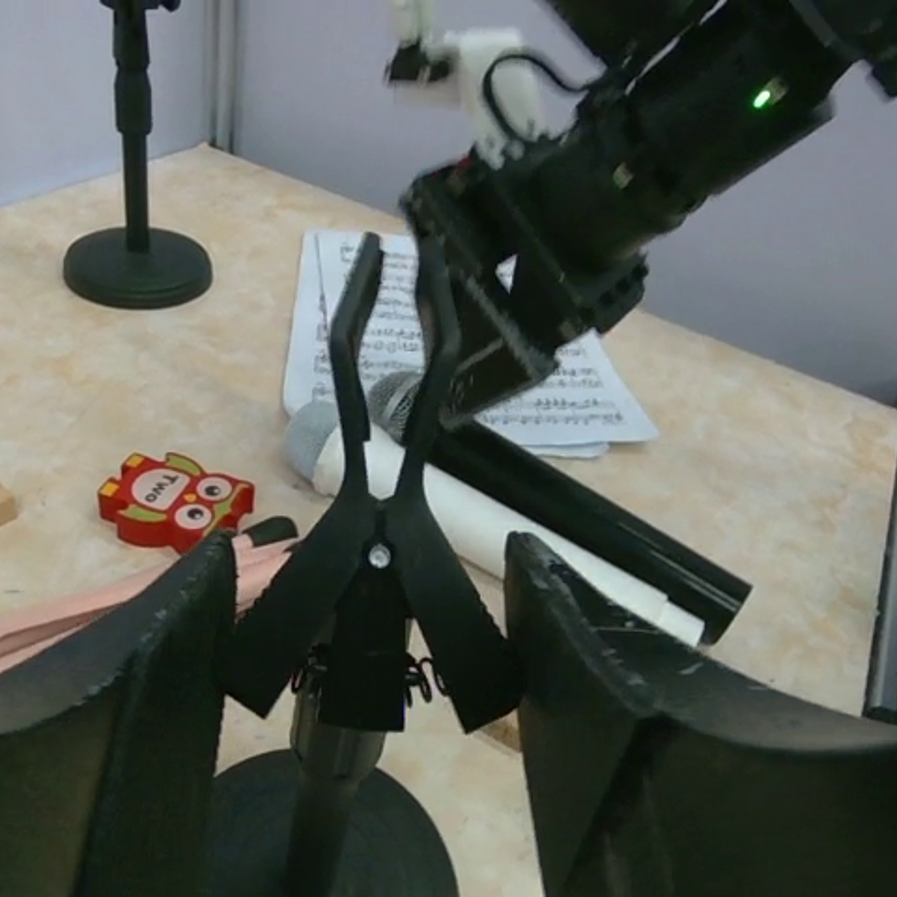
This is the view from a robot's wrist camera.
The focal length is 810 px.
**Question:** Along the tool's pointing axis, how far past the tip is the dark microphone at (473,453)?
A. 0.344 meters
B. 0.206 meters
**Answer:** B

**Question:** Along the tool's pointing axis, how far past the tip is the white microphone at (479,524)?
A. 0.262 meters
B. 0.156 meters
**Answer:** B

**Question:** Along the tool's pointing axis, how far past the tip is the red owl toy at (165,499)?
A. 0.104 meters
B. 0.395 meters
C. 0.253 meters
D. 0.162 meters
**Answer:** D

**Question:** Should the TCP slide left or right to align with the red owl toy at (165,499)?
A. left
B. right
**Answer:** A

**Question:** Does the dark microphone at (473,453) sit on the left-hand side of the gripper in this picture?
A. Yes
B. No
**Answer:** B

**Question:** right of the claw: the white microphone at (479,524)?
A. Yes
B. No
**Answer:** A

